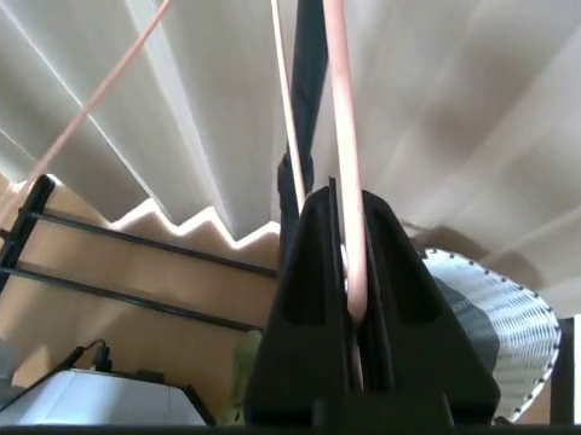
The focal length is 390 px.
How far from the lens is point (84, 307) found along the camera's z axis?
103.9cm

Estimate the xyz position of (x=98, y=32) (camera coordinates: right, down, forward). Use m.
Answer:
(-0.236, -0.230, 0.501)

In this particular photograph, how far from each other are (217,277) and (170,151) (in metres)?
0.413

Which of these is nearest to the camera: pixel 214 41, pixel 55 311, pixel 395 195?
pixel 214 41

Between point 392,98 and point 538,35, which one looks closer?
point 538,35

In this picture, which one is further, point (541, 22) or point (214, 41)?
point (214, 41)

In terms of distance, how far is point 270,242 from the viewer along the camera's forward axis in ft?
3.643

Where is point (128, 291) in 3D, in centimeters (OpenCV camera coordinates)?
(-41.9, 19.4, 105.6)

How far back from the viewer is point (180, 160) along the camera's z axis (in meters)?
0.814

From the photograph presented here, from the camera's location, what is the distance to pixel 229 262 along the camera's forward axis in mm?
1085

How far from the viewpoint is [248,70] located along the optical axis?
0.544 m

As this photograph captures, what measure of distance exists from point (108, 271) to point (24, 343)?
25.2 cm

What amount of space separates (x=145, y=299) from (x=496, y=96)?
36.73 inches

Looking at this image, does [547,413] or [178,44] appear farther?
[547,413]

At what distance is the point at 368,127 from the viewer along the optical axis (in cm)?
56.8

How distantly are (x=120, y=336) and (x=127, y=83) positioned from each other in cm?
68.0

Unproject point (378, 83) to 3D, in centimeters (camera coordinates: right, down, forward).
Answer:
(11.0, -16.6, 48.1)

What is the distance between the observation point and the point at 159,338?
1026mm

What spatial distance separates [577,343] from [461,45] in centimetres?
95.9

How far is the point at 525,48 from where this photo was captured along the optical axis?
0.381 metres

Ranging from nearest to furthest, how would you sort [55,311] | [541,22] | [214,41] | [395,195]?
[541,22] → [214,41] → [395,195] → [55,311]

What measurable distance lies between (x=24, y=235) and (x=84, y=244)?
15.5 centimetres

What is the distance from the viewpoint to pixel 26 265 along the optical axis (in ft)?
3.485
